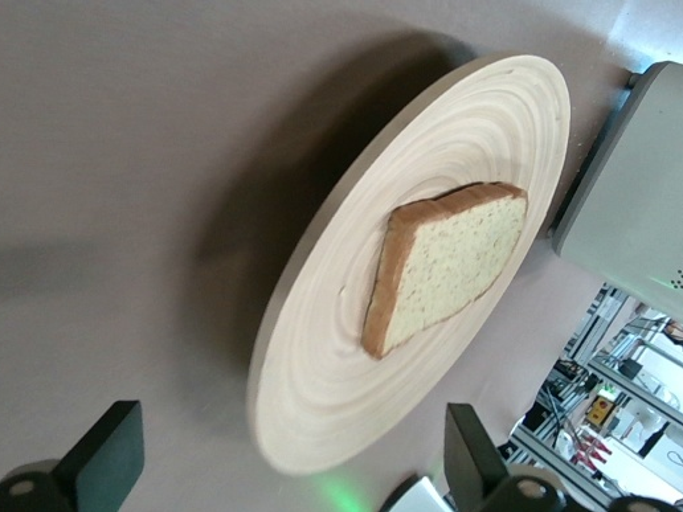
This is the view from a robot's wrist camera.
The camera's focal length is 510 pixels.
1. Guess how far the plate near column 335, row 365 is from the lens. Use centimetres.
~32.1 cm
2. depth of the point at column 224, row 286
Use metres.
~0.250 m
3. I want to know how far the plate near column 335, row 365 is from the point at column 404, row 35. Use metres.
~0.194 m
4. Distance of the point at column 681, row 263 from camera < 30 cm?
No
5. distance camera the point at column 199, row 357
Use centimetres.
~26.4 cm
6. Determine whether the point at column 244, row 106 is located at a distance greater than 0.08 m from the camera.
Yes
